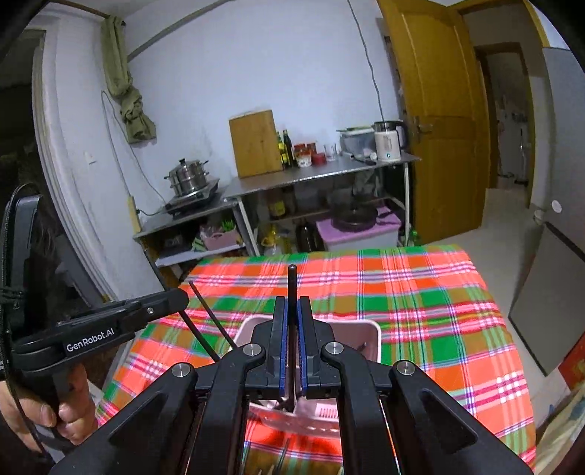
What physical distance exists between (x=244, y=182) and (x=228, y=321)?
45.09 inches

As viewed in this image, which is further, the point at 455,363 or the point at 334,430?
the point at 455,363

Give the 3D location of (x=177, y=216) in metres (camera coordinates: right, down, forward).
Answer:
(-0.691, -0.129, 1.255)

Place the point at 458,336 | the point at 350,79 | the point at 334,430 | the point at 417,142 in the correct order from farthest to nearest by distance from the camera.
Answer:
the point at 350,79
the point at 417,142
the point at 458,336
the point at 334,430

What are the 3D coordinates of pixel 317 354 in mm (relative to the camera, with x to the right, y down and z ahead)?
(9, 43, 77)

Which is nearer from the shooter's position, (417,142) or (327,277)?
(327,277)

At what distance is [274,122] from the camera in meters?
1.47

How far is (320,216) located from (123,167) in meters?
1.44

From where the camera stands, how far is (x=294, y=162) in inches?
61.04

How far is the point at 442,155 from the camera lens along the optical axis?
1271mm

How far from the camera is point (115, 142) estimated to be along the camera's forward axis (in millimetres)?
1088

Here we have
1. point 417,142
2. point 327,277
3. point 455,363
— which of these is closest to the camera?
point 455,363

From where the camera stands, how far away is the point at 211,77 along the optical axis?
127.0 cm

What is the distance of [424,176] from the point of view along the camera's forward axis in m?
1.33

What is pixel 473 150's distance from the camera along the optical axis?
126.5 centimetres

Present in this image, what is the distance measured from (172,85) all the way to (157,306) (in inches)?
70.49

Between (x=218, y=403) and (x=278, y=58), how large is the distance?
178.4 centimetres

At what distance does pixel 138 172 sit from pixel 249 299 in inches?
57.17

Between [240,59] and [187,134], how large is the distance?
2.232 ft

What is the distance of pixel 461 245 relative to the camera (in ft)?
4.86

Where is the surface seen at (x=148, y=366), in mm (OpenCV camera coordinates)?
(-291, 257, 340)

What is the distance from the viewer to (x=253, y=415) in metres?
0.25
